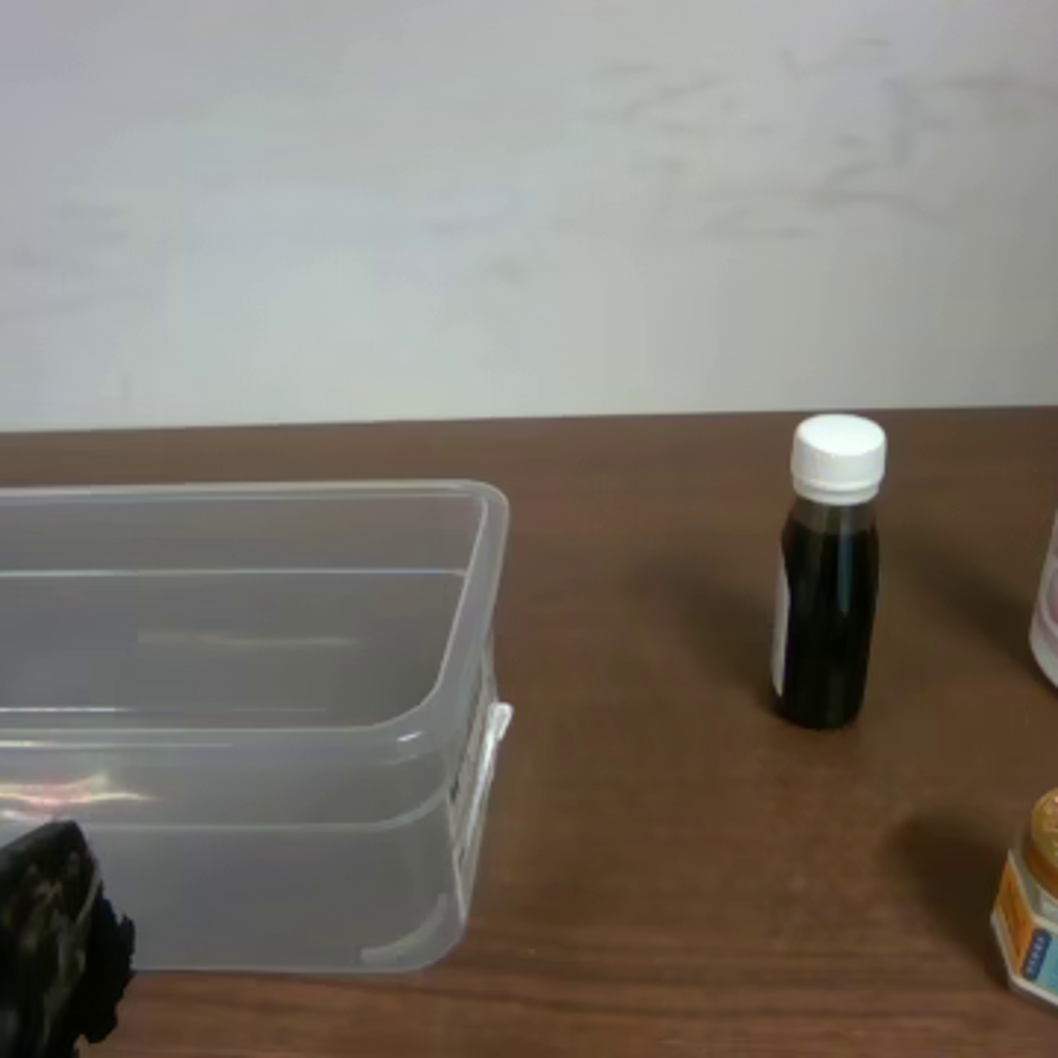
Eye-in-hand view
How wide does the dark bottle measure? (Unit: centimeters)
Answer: 3.2
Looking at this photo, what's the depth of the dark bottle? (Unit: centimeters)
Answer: 30.8
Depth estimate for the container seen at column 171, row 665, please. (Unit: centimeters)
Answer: 36.7
